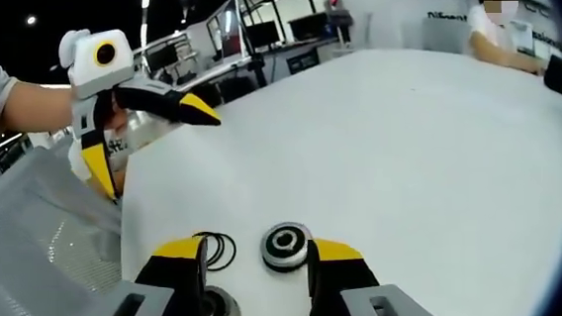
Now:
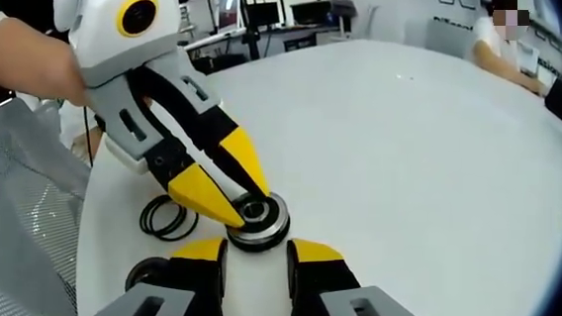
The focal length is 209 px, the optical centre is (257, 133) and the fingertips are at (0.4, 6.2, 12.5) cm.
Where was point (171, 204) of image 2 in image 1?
[210, 237]
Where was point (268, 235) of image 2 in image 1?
[296, 259]
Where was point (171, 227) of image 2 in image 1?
[213, 257]
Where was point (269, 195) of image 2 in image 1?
[296, 226]
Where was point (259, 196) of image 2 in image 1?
[288, 227]
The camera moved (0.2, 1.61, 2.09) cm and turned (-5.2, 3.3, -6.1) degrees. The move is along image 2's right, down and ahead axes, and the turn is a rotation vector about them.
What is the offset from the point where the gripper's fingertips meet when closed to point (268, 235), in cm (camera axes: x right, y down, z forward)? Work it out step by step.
Match in image 1: (296, 259)
Lens distortion: too large to triangulate
Estimated depth ≈ 11.2 cm
Right of the camera ≈ 0.6 cm
Down from the camera ≈ 5.9 cm
From the fingertips = (right, down, depth) − fingertips = (0.6, 5.9, 11.2) − (0.4, 6.2, 12.5) = (0.2, -0.3, -1.3) cm
Is that point where the fingertips would close? yes
